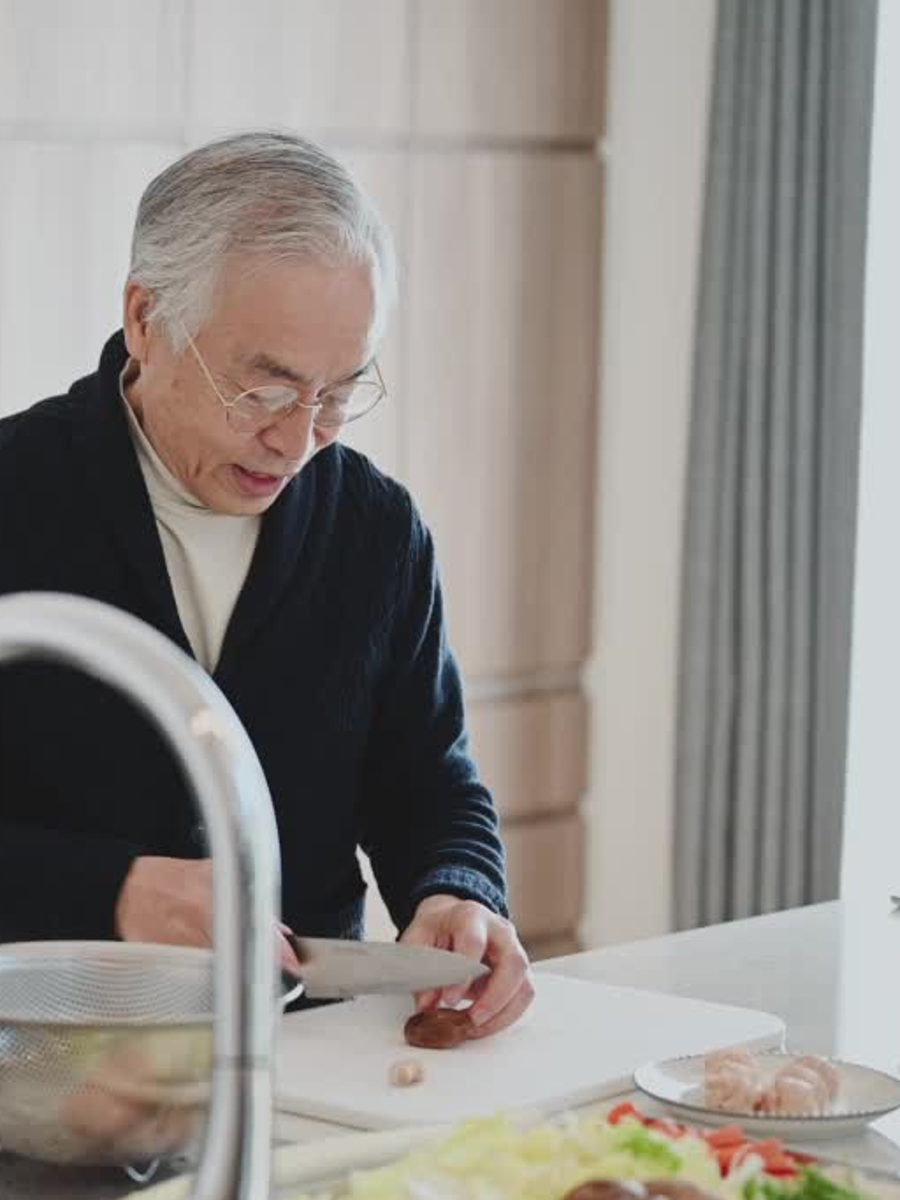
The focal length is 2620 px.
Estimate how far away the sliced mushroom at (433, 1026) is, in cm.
218.8
